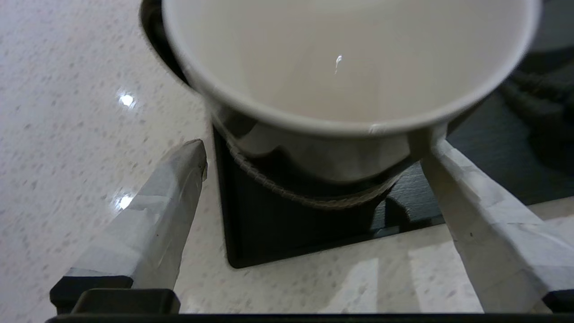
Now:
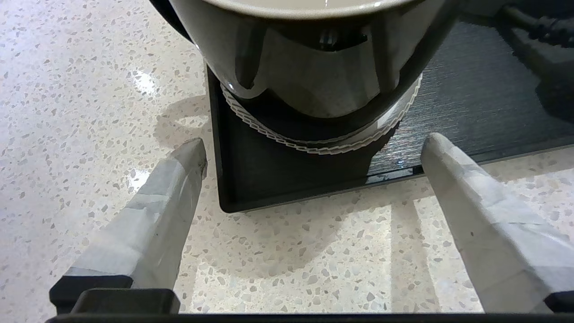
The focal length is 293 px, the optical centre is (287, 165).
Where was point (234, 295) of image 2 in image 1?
out of view
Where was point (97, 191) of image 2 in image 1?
hidden
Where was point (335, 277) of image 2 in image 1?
out of view
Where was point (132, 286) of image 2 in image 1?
on the gripper
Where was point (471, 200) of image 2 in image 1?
on the gripper
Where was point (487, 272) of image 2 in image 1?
on the gripper
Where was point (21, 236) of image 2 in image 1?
out of view
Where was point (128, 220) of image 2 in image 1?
on the gripper
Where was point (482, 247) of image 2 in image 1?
on the gripper
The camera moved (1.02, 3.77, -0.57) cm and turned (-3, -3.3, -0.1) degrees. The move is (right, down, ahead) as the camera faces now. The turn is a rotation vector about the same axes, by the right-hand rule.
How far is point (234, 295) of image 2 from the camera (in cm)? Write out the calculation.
Same point in image 1: out of view, so can't triangulate
Depth by eye ≈ 14.1 cm
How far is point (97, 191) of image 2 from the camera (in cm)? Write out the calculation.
Same point in image 1: hidden, so can't triangulate
Depth by eye ≈ 16.9 cm
